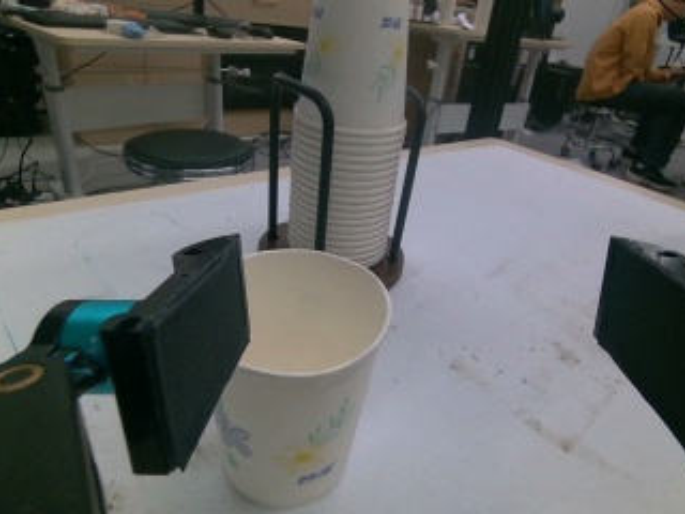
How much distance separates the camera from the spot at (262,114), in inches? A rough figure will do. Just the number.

109

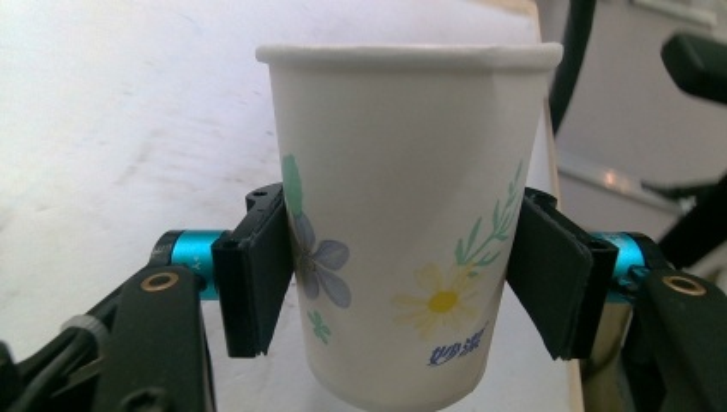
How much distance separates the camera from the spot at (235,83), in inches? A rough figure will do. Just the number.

11

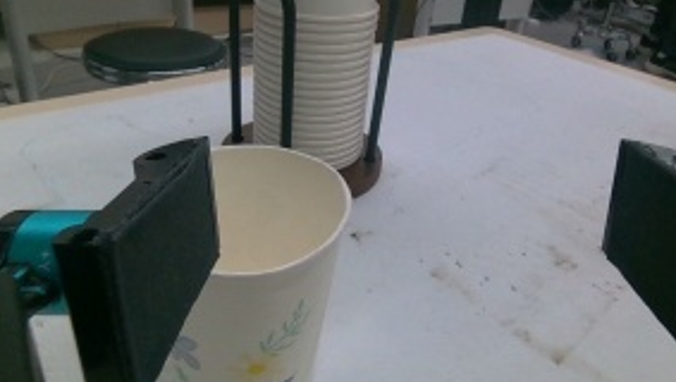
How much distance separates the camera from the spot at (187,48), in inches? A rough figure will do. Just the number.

47

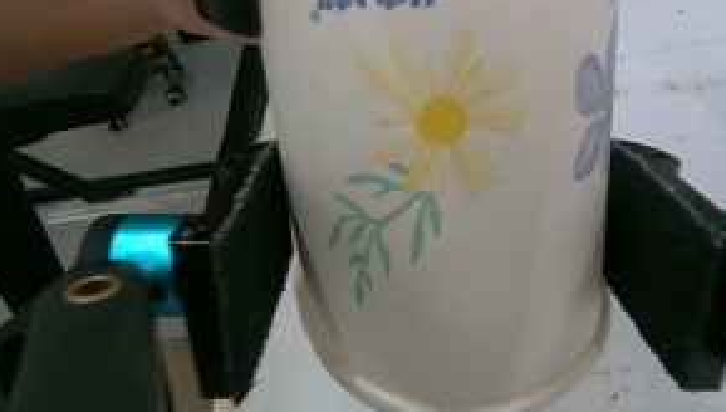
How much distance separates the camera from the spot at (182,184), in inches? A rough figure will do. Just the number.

59

